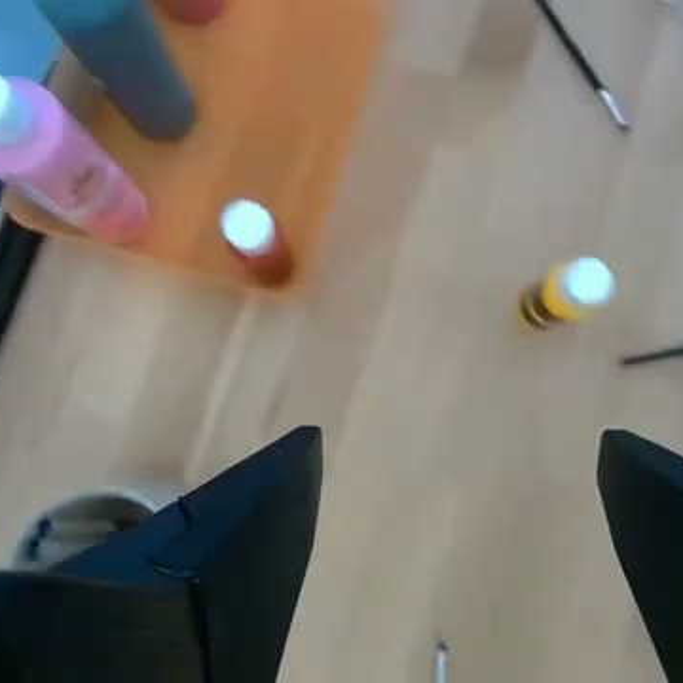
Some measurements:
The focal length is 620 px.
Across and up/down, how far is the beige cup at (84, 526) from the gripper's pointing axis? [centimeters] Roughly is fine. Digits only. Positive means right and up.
-18, -14
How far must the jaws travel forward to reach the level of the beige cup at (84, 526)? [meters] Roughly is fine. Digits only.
0.17
